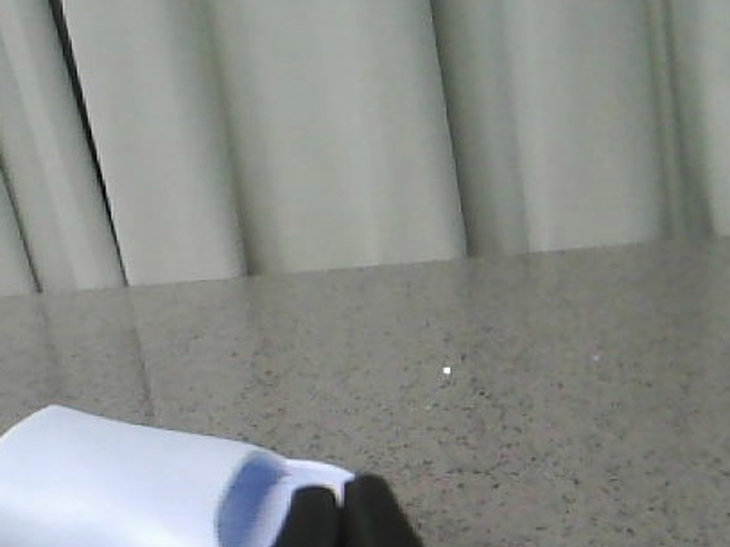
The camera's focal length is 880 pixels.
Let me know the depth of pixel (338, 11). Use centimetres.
Around 60.7 centimeters.
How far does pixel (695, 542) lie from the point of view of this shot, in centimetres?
Around 28.5 centimeters.
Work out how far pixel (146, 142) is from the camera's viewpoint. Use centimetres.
Around 63.9 centimeters.
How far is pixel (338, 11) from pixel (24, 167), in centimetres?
Around 27.0 centimeters.
